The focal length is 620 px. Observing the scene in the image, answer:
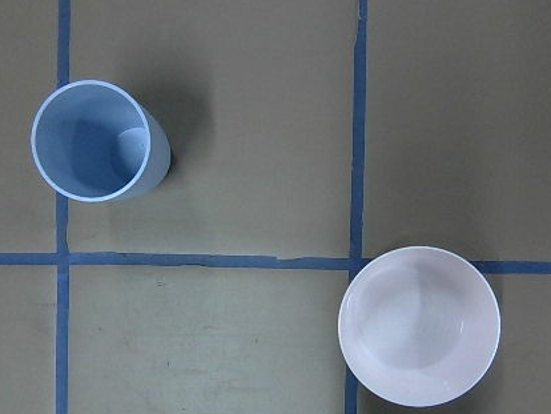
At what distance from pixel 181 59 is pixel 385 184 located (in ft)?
0.628

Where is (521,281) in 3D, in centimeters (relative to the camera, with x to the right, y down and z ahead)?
(19.6, 5.9, 48.3)

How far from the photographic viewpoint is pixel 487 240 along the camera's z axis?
486mm

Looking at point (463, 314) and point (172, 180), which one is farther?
point (172, 180)

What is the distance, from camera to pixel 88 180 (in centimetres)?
47.0

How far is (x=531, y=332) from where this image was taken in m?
0.482

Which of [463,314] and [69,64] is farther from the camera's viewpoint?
[69,64]

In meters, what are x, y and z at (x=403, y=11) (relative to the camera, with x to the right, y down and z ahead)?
(0.101, -0.154, 0.493)

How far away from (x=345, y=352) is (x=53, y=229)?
0.839ft

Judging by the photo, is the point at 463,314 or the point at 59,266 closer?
the point at 463,314

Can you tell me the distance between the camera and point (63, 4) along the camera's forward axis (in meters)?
0.512

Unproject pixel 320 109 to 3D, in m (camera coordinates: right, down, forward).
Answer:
(0.036, -0.077, 0.497)

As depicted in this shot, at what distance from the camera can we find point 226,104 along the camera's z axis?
1.649ft

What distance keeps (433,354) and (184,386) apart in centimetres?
20.3

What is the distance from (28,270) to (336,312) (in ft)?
0.833

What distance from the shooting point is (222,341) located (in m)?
0.499

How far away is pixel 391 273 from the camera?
0.485 meters

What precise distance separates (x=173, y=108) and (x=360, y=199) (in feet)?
0.547

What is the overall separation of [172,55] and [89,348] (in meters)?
0.247

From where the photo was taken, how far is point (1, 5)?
1.690 feet

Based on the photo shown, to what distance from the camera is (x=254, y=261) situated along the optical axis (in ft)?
1.635
